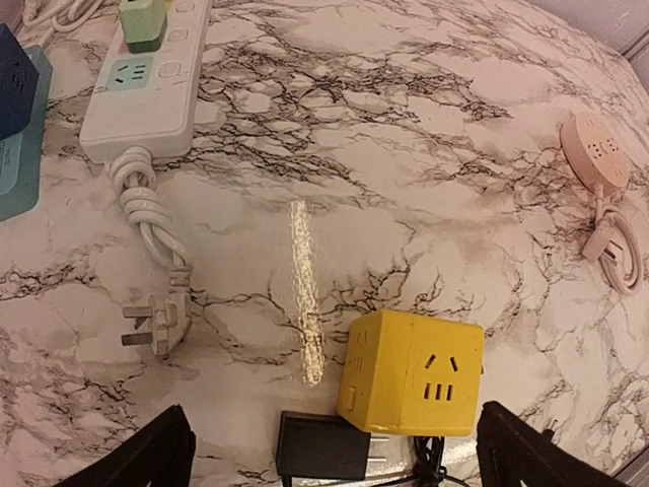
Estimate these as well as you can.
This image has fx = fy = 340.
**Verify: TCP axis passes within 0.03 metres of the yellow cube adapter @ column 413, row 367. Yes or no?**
no

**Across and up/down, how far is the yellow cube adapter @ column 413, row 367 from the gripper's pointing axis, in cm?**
You'd move 3.7 centimetres right and 2.5 centimetres down.

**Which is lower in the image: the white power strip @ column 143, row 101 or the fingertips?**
In the image, the fingertips appear lower than the white power strip @ column 143, row 101.

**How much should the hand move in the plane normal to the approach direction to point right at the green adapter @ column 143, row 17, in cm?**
To center the green adapter @ column 143, row 17 on the tool axis, the gripper moves 13.1 centimetres left and 16.0 centimetres up.

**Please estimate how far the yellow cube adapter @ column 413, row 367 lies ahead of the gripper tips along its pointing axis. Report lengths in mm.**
Still 51 millimetres.

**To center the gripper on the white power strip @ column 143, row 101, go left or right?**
Left.

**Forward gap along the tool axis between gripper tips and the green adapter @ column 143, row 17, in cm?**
The green adapter @ column 143, row 17 is 16.2 centimetres ahead.

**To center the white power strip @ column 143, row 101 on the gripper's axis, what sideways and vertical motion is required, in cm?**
It's 12.8 centimetres left and 9.8 centimetres up in the gripper's frame.

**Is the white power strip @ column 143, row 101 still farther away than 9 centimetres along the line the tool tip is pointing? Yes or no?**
yes

